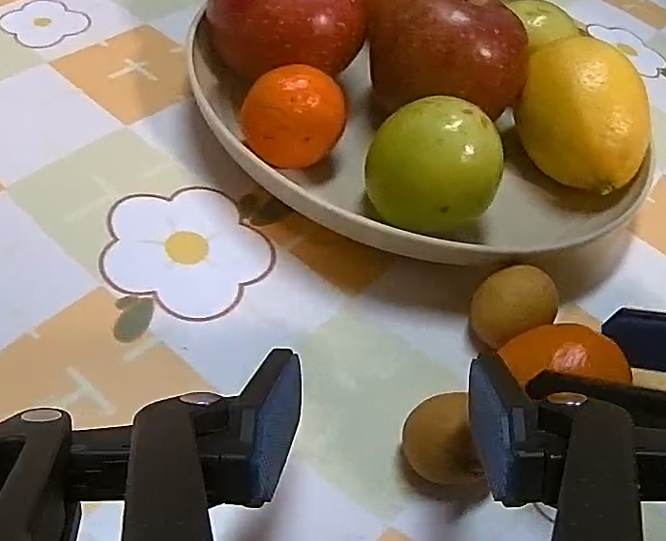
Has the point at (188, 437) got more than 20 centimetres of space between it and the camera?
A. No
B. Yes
A.
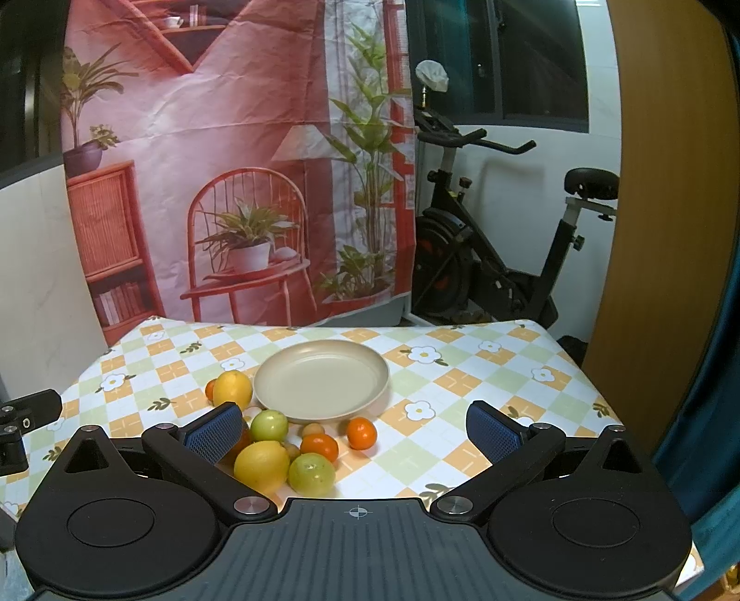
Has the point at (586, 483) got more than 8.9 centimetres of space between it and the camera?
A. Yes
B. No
B.
